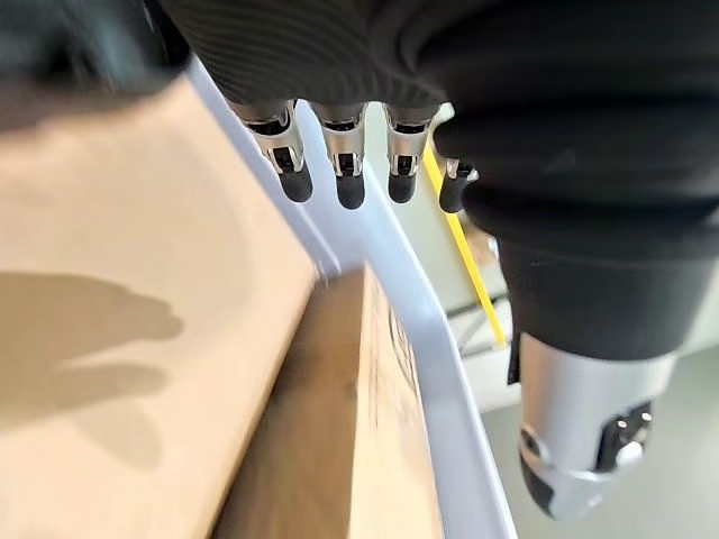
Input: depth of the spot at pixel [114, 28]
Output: 0.144m
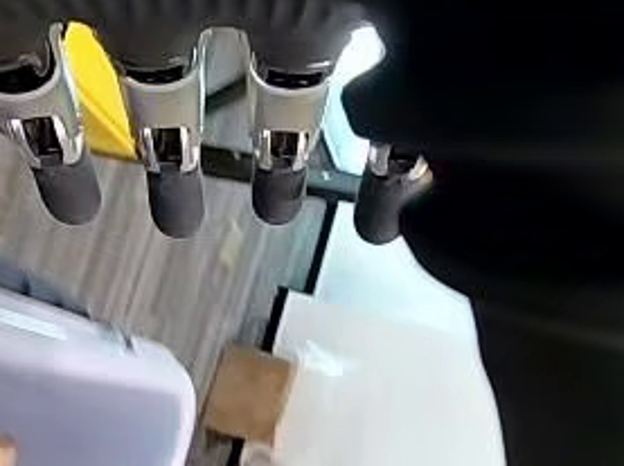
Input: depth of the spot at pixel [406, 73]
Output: 0.069m
